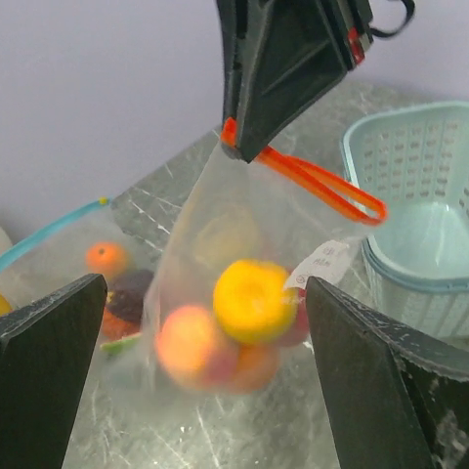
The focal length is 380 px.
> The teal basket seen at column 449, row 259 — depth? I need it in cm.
~54.5 centimetres
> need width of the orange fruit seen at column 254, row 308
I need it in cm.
~7.2 centimetres
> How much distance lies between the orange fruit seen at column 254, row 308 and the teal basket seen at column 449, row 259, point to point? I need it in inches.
~14.8 inches
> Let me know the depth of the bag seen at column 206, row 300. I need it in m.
~0.348 metres
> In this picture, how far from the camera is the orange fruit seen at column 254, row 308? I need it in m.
~0.321 metres
